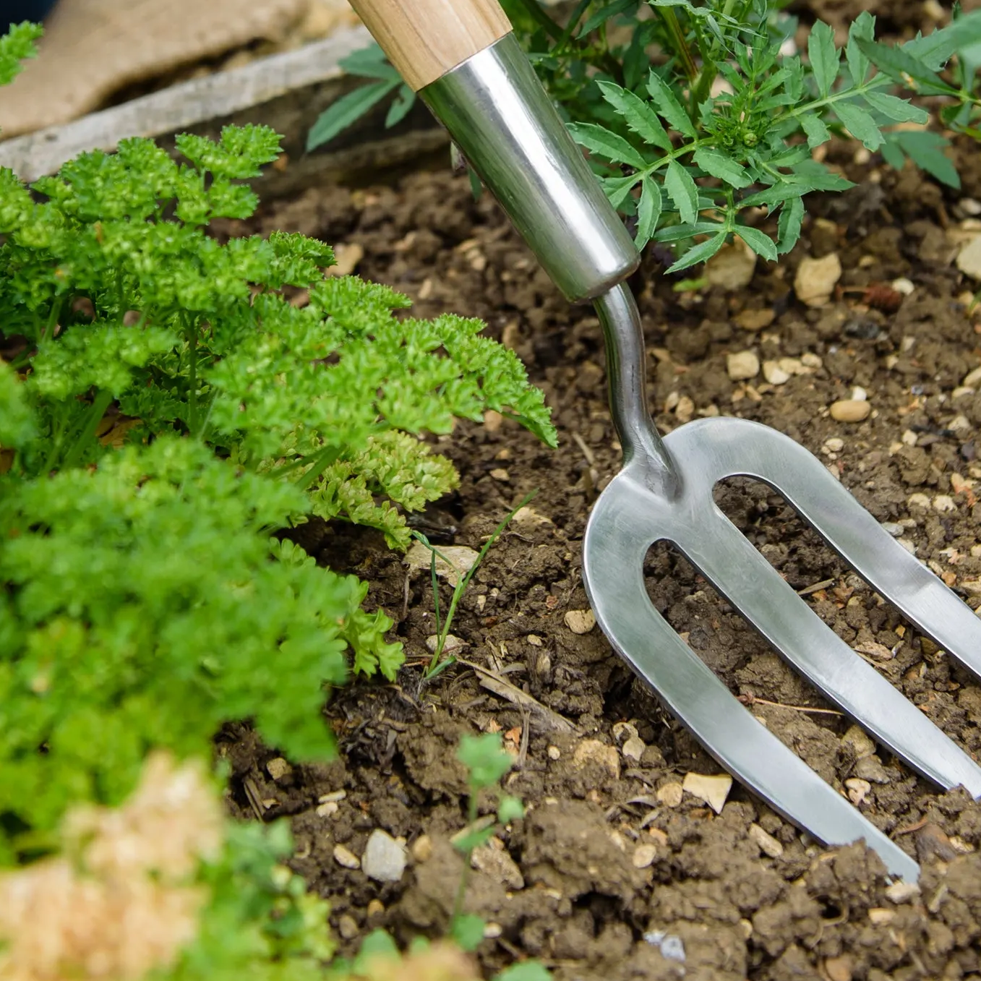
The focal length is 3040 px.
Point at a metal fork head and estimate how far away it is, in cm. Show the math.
Pixel: (769, 600)
Opposite edges: (601, 299), (977, 797)
Size in the image = sqrt((977 - 601)^2 + (797 - 299)^2) = 624 px
Actual size: about 13.7 cm
Depth = focal length * actual size / size in the image = 3040 * 13.7 / 624 = 66.7 cm
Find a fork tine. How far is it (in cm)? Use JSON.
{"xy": [862, 548], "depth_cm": 67.6}
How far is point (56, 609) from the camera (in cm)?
55.7
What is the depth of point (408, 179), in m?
0.829
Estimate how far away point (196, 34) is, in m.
0.951
